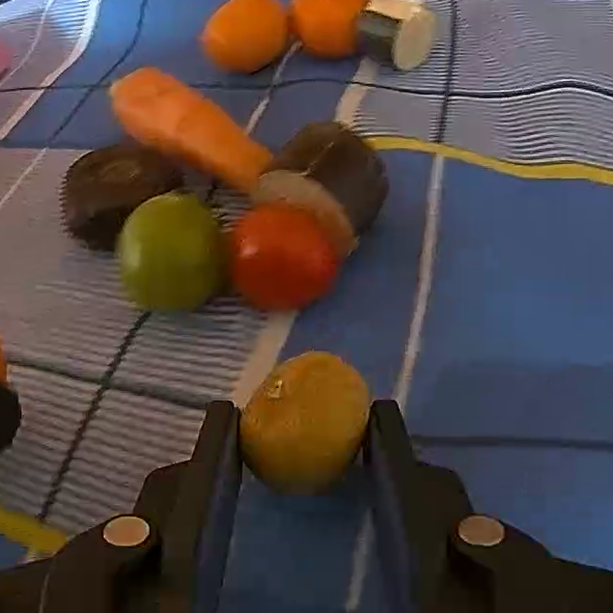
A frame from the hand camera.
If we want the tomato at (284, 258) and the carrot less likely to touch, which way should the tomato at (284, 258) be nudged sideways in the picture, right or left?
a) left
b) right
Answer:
b
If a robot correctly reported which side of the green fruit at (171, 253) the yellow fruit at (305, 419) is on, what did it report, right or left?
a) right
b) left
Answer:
a
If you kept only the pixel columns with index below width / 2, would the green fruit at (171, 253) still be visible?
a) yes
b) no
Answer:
a
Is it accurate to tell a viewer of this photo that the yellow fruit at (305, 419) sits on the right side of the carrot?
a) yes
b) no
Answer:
a
